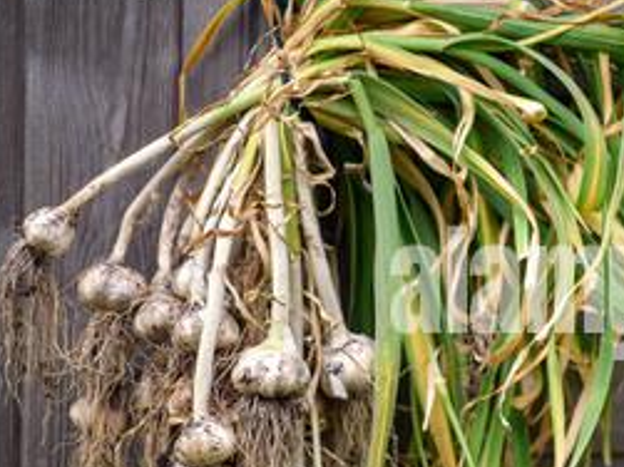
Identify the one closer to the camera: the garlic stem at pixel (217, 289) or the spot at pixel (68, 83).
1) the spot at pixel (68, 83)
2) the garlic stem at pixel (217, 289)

2

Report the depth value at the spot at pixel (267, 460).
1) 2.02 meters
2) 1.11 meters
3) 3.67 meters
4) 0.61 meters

2

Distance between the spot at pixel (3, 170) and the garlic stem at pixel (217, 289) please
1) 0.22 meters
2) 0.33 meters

2

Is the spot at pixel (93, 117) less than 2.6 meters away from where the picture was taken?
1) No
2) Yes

2

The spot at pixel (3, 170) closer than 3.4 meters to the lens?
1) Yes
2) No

1

